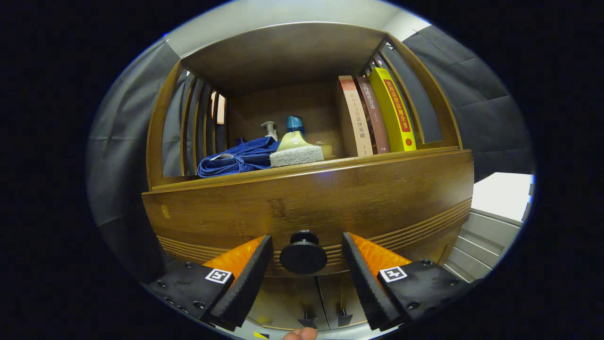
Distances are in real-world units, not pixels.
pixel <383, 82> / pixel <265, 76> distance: 47.8 cm
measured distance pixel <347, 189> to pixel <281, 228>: 7.8 cm
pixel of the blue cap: <295, 123>
